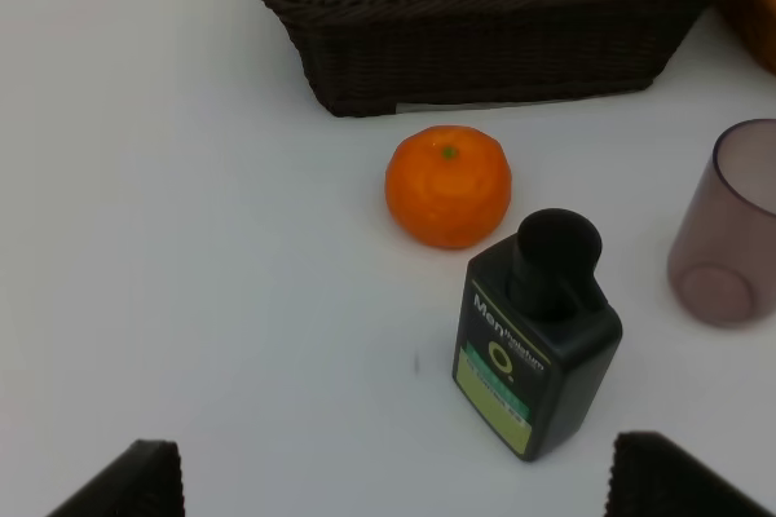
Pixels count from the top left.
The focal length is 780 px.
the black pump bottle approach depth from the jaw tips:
17.9cm
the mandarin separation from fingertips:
32.4cm
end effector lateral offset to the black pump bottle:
right 6.3cm
